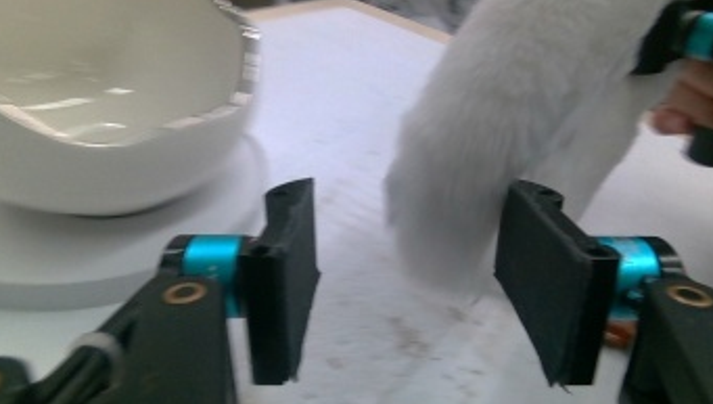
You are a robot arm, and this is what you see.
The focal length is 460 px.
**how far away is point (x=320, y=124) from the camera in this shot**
14 inches

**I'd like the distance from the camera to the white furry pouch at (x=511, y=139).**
5 inches

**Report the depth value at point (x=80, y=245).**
8 inches

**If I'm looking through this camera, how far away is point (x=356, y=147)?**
13 inches

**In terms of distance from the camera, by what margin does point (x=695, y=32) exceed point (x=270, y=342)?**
3 inches

